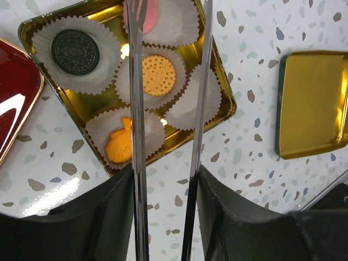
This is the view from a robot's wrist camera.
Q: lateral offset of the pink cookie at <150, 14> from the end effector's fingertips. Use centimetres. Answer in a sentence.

The arm's lateral step to align the jaws with the pink cookie at <150, 14> is 2 centimetres left.

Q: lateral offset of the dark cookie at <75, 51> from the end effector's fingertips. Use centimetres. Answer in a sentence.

The arm's lateral step to align the jaws with the dark cookie at <75, 51> is 10 centimetres left.

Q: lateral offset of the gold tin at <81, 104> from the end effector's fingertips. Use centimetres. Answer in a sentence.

The arm's lateral step to align the jaws with the gold tin at <81, 104> is 10 centimetres left.

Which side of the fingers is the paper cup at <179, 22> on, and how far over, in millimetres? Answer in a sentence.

Laterally, the paper cup at <179, 22> lies away from the gripper tips by 12 millimetres right.

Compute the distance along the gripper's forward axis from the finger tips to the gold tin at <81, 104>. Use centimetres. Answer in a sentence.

The remaining forward travel before the fingers are even with the gold tin at <81, 104> is 11 centimetres.

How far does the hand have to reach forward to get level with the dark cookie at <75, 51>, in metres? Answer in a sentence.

Ignoring sideways offset, the dark cookie at <75, 51> is ahead of the fingertips along the tool axis by 0.13 metres.

